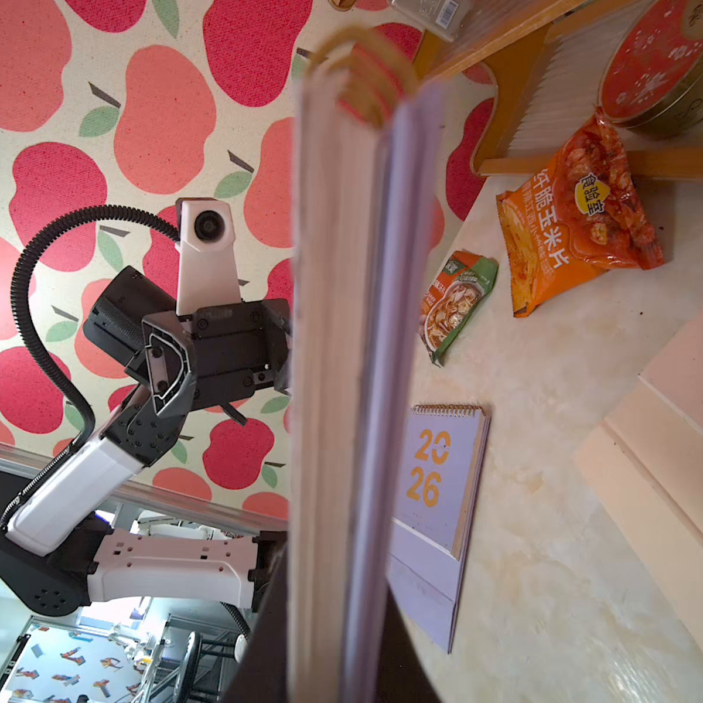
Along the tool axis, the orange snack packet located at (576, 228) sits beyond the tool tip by 26.3 cm.
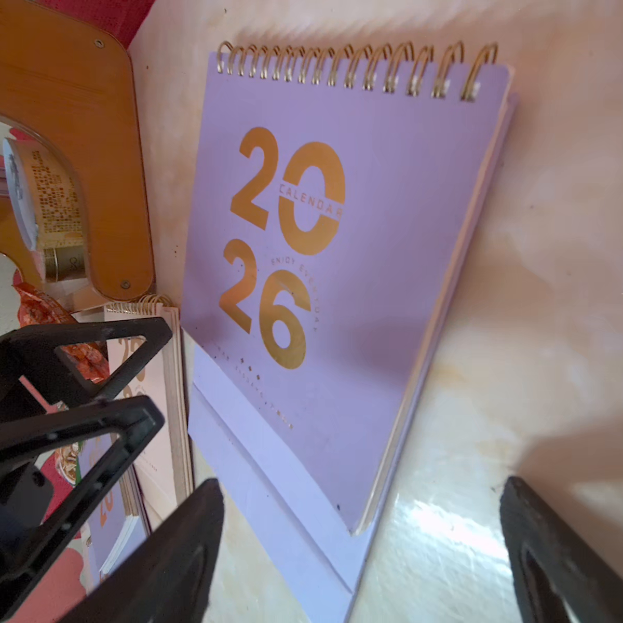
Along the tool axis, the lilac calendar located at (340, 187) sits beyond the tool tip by 5.8 cm.
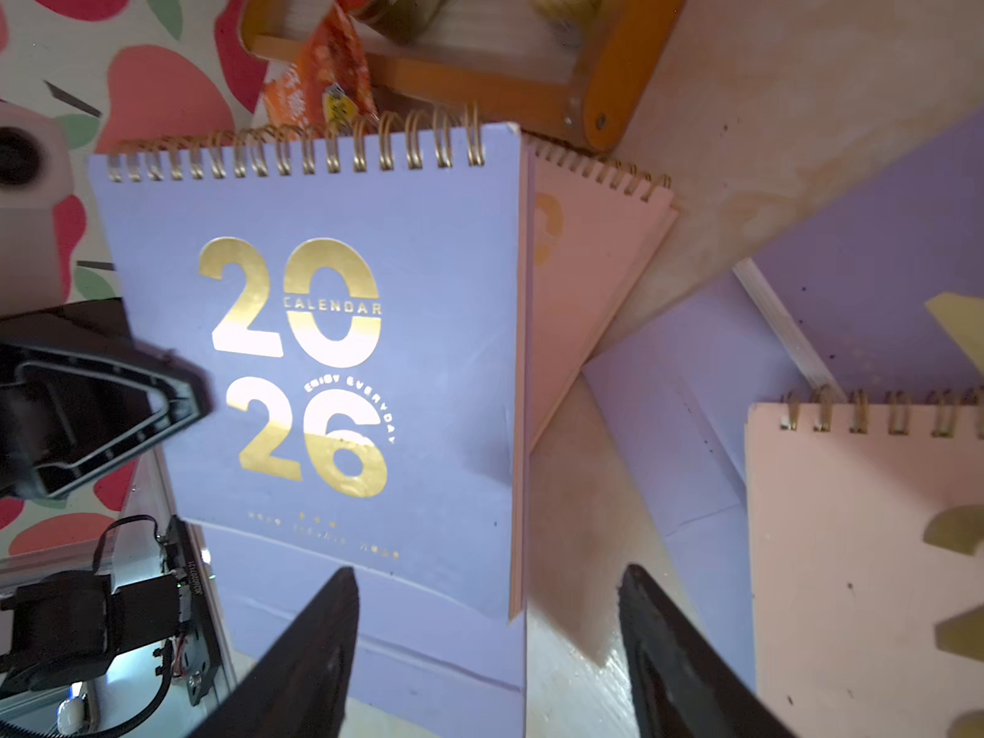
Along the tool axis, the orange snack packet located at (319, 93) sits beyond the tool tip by 26.9 cm.
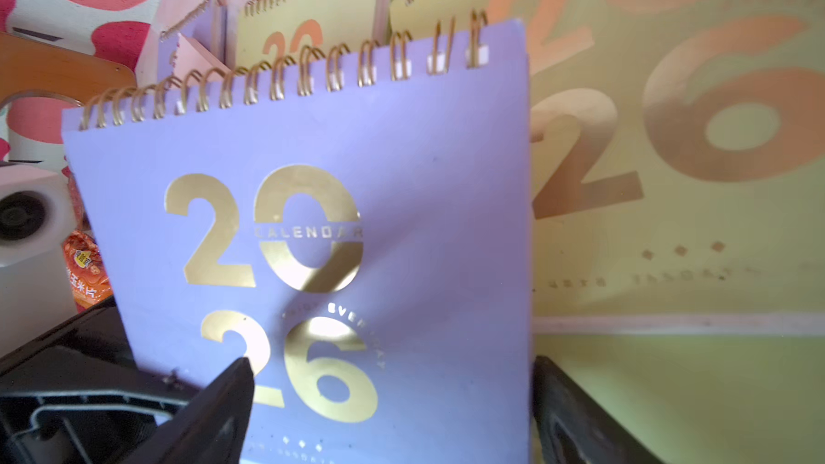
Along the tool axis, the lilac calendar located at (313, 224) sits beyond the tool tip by 1.2 cm.
